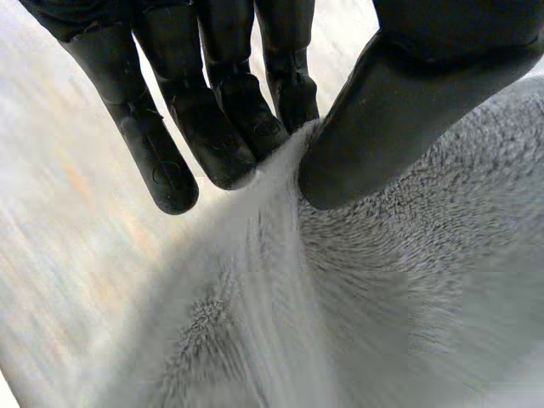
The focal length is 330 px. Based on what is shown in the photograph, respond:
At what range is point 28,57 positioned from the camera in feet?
1.762

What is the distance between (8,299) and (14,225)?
0.115 metres

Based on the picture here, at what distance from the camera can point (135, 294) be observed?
0.527 metres

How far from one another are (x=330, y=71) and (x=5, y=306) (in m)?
0.622

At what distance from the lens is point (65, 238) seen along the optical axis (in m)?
0.525

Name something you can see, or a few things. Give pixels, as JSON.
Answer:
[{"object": "towel", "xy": [409, 281]}]

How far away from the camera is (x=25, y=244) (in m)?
0.521

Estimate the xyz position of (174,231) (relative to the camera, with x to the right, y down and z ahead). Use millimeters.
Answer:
(-159, 40, 541)

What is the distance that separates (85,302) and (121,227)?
12.7 cm

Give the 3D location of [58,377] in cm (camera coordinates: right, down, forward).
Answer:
(-32.4, 25.9, 49.9)

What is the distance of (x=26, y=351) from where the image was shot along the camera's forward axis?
0.505m

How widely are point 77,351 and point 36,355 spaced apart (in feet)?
0.202

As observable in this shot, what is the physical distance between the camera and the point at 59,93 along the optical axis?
538 millimetres

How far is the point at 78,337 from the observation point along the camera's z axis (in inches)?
20.01

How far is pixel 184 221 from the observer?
545mm
